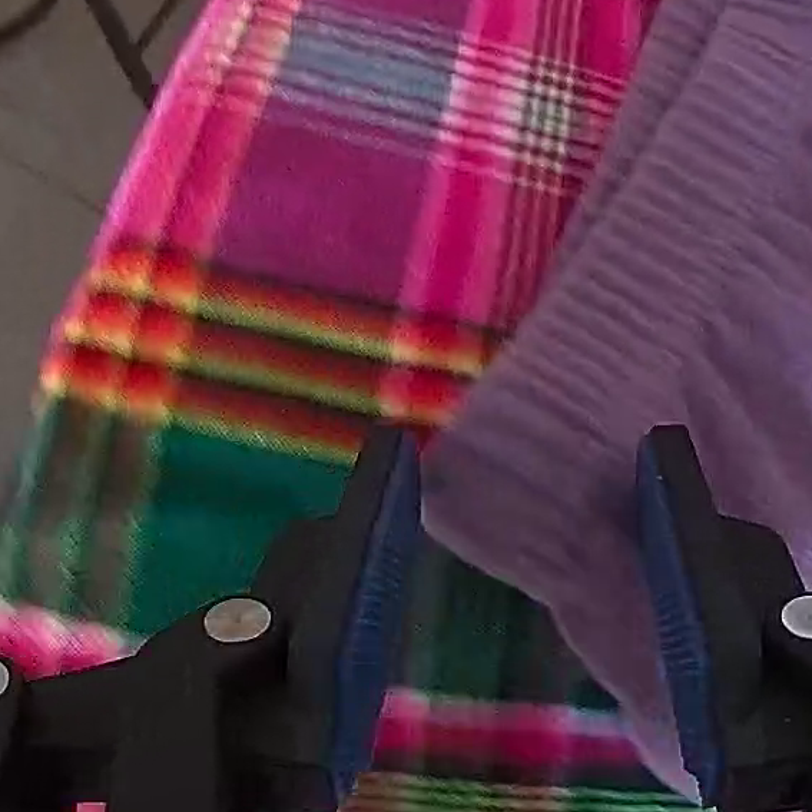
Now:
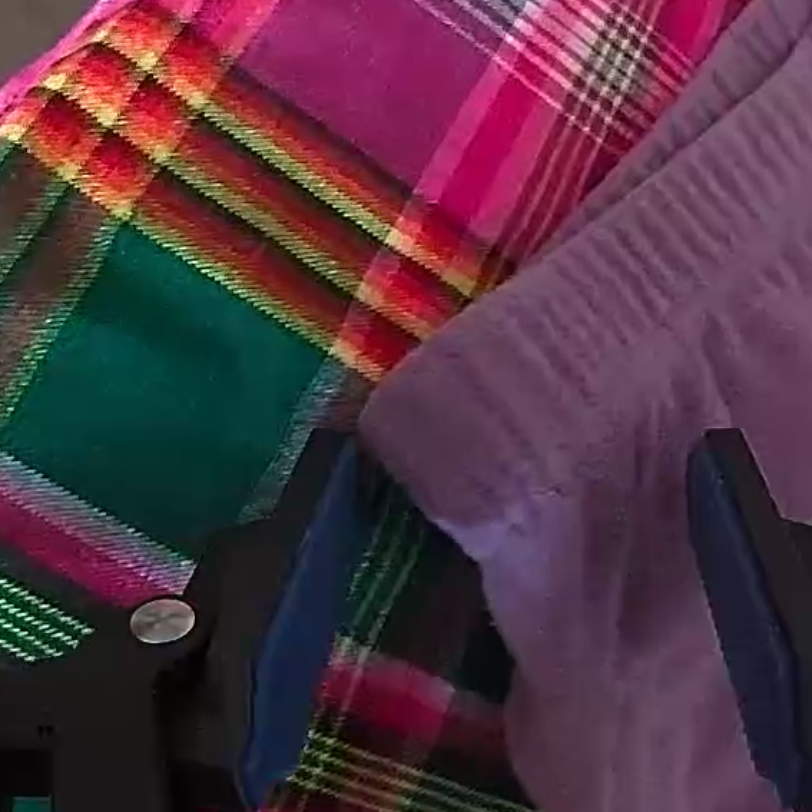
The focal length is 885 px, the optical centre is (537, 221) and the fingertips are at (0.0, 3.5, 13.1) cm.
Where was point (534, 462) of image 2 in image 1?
[562, 509]
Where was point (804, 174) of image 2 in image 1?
[755, 146]
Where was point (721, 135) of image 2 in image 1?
[661, 144]
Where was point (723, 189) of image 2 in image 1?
[679, 195]
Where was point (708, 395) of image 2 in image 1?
[720, 395]
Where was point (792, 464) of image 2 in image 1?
out of view
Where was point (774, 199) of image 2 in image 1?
[733, 184]
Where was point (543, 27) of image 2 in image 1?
[471, 111]
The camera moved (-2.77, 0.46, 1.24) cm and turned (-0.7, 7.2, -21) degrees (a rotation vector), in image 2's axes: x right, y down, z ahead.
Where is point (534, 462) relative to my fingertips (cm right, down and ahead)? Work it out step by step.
Same point in image 1: (562, 509)
Lens distortion: small
Without the rotation = (562, 509) rotated by (0.7, -7.2, 21) degrees = (349, 470)
Disparity in x = 349 − 534 = -185 px
Pixels from centre = 349 − 537 = -188 px
Depth = (focal length × move right − pixels from centre × move ahead) / disparity = (885 × (-2.77) − (-188) × 1.24) / (-185) = (-2451.45 − (-233.12)) / (-185) = -2218.33 / (-185) = 12.0 cm
Right of the camera = (x − centre x) × depth / focal length = (534 − 537) × 12.0 / 885 = 0.0 cm
Down from the camera = (y − centre y) × depth / focal length = (462 − 221) × 12.0 / 885 = 3.3 cm
From the fingertips = (right, down, depth) − fingertips = (0.0, 3.3, 12.0) − (0.0, 3.5, 13.1) = (0.0, -0.2, -1.1) cm
Is that point where the fingertips would close? yes
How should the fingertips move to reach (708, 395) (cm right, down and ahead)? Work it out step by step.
Same point in image 1: (720, 395)
Lens distortion: small
Without the rotation = (720, 395) rotated by (0.7, -7.2, 21) degrees = (538, 415)
Disparity in x = 538 − 708 = -170 px
Pixels from centre = 538 − 537 = 1 px
Depth = (focal length × move right − pixels from centre × move ahead) / disparity = (885 × (-2.77) − 1 × 1.24) / (-170) = (-2451.45 − 1.24) / (-170) = -2452.69 / (-170) = 14.4 cm
Right of the camera = (x − centre x) × depth / focal length = (708 − 537) × 14.4 / 885 = 2.8 cm
Down from the camera = (y − centre y) × depth / focal length = (395 − 221) × 14.4 / 885 = 2.8 cm
From the fingertips = (right, down, depth) − fingertips = (2.8, 2.8, 14.4) − (0.0, 3.5, 13.1) = (2.8, -0.7, 1.3) cm
Is that point where the fingertips would close? maybe
